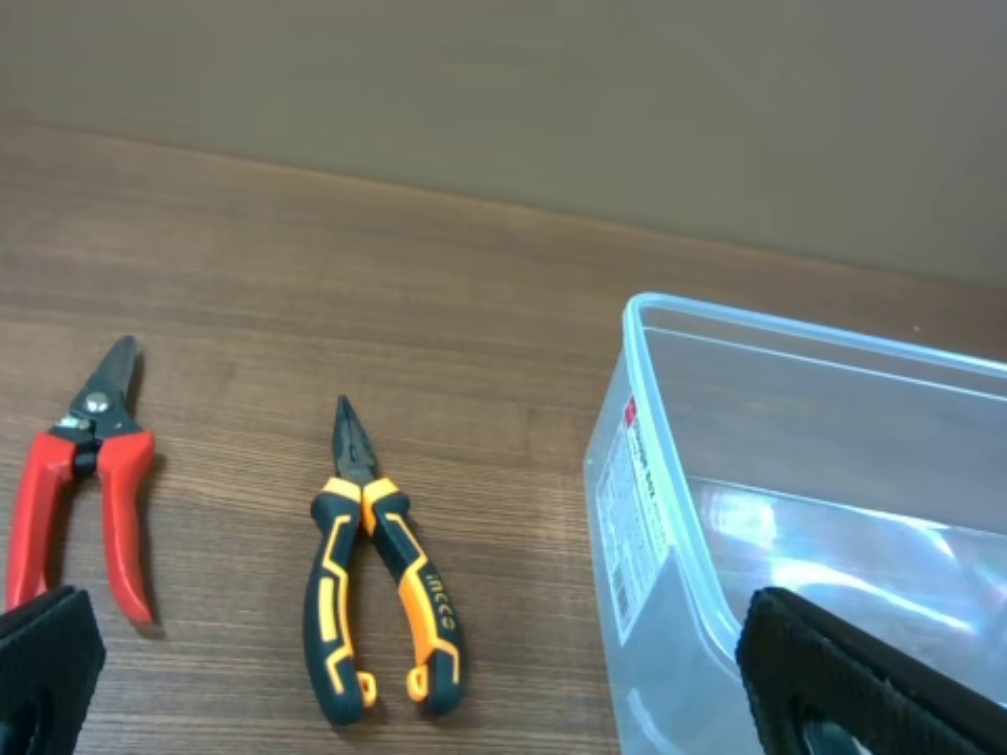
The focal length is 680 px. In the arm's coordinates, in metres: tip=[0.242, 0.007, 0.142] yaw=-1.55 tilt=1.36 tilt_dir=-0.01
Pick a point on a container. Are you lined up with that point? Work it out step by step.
Container: at (827, 462)
Where the gripper would land if it went straight down: below the picture
Gap right in the picture ~ 0.231 m
Gap up in the picture ~ 0.193 m
Picture right, in the arm's axes = (cos(yaw), sin(yaw)) = (cos(-1.55), sin(-1.55)) = (0.021, -1.000)
Picture up, in the arm's axes = (-sin(yaw), cos(yaw)) = (1.000, 0.021)
Move = gap right * picture right + gap up * picture up = 0.231 * (0.021, -1.000) + 0.193 * (1.000, 0.021) = (0.198, -0.227) m
Target = tip + move = (0.242, 0.007) + (0.198, -0.227) = (0.440, -0.220) m
Length of the move = sqrt(0.198**2 + (-0.227)**2) = 0.301 m
Lined up (within 0.02 m)? 0.301 >= 0.02, so no
